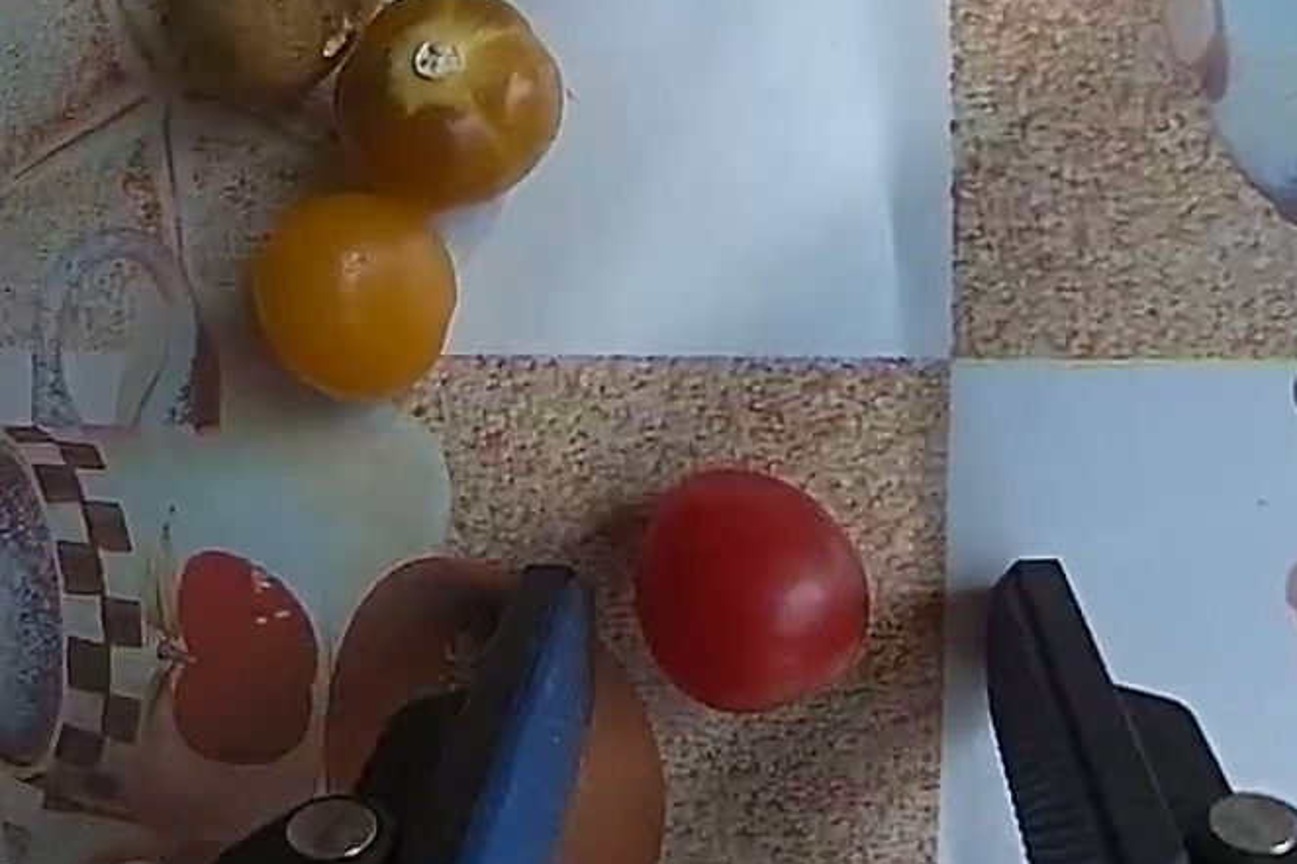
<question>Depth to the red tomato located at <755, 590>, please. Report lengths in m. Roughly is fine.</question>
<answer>~0.11 m.</answer>
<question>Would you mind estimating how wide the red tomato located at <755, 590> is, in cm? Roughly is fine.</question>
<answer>~2 cm.</answer>
